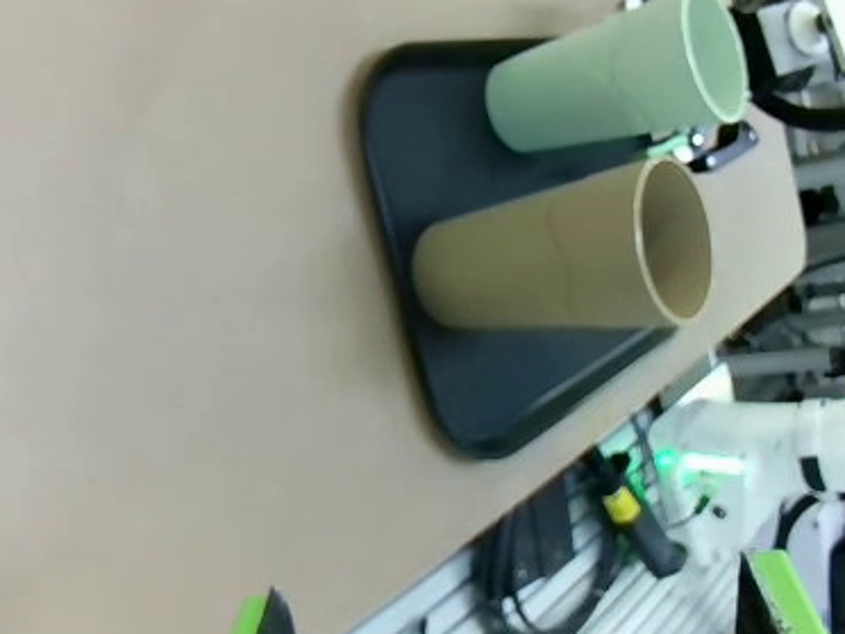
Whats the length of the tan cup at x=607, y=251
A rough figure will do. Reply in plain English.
It's 17 centimeters long.
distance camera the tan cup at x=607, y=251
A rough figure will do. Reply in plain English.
The tan cup at x=607, y=251 sits about 38 centimeters away.
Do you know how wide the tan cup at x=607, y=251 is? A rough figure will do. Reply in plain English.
Just about 7 centimeters.
